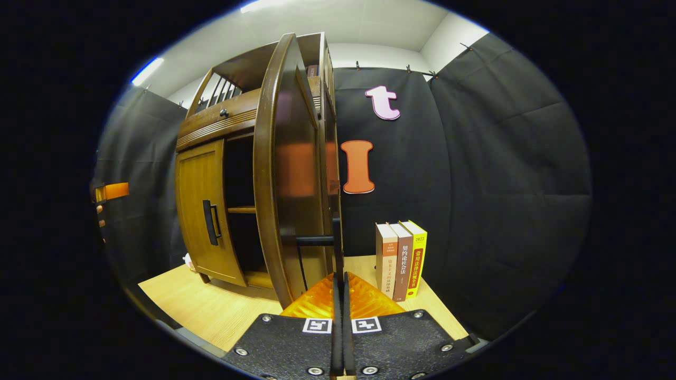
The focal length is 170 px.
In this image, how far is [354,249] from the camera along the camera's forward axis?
97.3cm

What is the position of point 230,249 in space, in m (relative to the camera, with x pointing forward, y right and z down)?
(0.424, -0.340, 0.198)

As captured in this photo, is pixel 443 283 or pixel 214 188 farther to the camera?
pixel 443 283

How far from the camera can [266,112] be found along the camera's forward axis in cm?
10.5

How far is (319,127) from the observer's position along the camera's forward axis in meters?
0.377

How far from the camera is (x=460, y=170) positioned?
0.809 m

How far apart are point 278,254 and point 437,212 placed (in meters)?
1.030

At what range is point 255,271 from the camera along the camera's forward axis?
0.537 metres

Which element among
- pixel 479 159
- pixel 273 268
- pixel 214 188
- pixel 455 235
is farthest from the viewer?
pixel 455 235

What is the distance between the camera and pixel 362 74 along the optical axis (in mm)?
926

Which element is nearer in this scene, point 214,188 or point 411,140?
point 214,188

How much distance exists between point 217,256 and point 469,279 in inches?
48.74

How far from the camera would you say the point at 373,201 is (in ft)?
3.116

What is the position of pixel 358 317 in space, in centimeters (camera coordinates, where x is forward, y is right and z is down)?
(6.4, 1.0, 7.2)

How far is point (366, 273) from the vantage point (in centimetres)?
71.3

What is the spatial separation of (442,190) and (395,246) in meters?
0.691

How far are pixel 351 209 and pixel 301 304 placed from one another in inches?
34.68

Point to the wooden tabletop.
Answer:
[211, 312]
